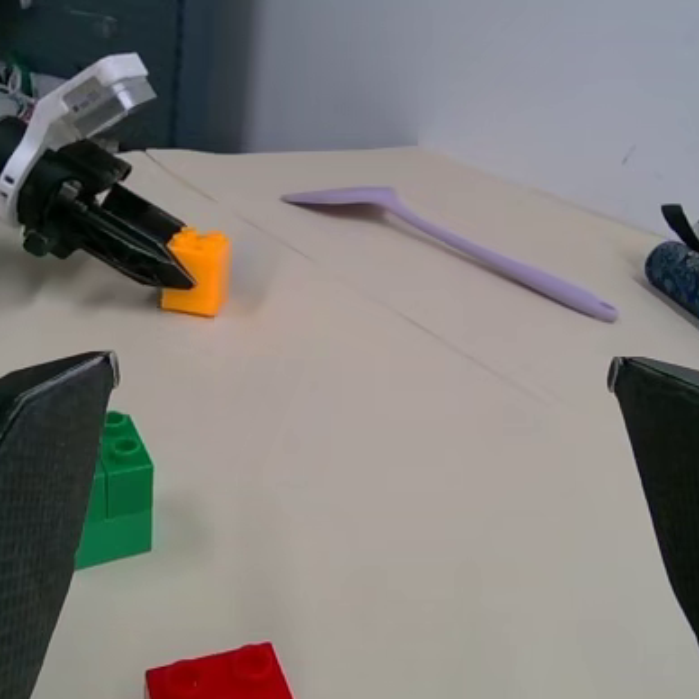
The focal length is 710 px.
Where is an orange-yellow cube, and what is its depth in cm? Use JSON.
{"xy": [204, 254], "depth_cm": 39.9}
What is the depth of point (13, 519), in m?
0.068
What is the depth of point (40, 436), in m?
0.076
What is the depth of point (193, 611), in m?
0.222
